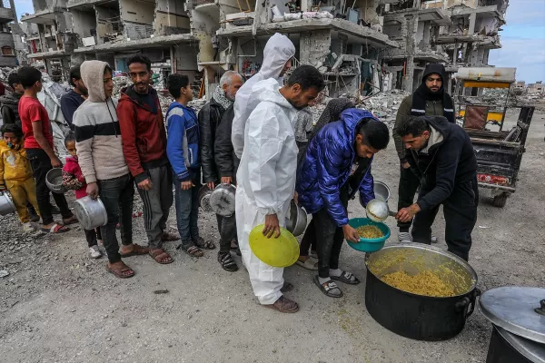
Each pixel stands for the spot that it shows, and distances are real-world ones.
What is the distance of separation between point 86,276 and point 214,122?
2038 millimetres

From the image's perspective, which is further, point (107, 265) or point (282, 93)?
point (107, 265)

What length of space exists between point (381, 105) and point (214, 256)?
14.4 meters

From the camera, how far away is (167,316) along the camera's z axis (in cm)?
270

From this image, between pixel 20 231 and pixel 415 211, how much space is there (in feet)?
15.5

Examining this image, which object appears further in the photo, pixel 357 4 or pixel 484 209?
pixel 357 4

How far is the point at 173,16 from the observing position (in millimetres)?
21453

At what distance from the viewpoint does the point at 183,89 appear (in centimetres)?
328

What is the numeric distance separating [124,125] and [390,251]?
2.70 metres

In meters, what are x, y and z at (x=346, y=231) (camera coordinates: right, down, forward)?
(0.61, 0.41, 2.61)

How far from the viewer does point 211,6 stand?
58.7 feet

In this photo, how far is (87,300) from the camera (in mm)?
2871

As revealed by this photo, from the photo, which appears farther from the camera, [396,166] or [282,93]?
[396,166]

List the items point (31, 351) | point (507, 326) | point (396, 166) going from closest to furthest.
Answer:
point (507, 326), point (31, 351), point (396, 166)

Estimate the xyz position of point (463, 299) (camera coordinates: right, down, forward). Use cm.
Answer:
(136, 83, 227)

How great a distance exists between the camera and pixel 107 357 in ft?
7.47

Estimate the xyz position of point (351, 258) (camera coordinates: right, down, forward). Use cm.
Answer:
(91, 89, 370)

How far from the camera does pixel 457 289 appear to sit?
2617 mm

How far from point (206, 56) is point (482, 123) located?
17.0m

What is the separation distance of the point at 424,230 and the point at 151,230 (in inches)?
118

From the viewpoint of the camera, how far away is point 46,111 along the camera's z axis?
419 cm

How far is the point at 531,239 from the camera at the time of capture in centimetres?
418

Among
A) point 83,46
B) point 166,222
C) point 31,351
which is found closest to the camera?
point 31,351
